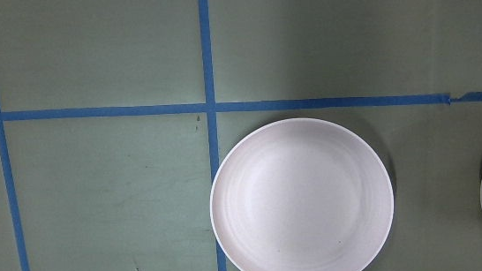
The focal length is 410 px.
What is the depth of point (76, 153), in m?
0.464
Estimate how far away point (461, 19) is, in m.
0.422
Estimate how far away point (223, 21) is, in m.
0.429
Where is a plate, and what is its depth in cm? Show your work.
Position in the image: (302, 192)
Opposite edges: (210, 205), (393, 205)
Size in the image = 393 - 210 = 183 px
True size ≈ 19.8 cm
Depth = focal length · true size / size in the image = 410 · 19.8 / 183 = 44.4 cm
